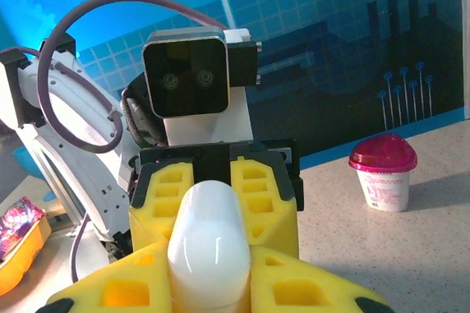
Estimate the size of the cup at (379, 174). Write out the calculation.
Physical size ≈ 12.9 cm
Endpoints: (372, 207), (389, 134)
Apparent size = √((389 − 372)² + (207 − 134)²) = 75 px
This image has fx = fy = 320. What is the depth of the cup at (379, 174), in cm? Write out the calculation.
Depth = focal length × physical size ÷ apparent size = 320 × 12.9 ÷ 75 = 55.0 cm
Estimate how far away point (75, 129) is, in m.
0.350
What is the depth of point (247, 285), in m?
0.074
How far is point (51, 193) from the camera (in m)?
0.993
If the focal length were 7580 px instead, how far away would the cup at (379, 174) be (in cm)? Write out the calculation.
Depth = focal length × physical size ÷ apparent size = 7580 × 12.9 ÷ 75 = 1303.8 cm
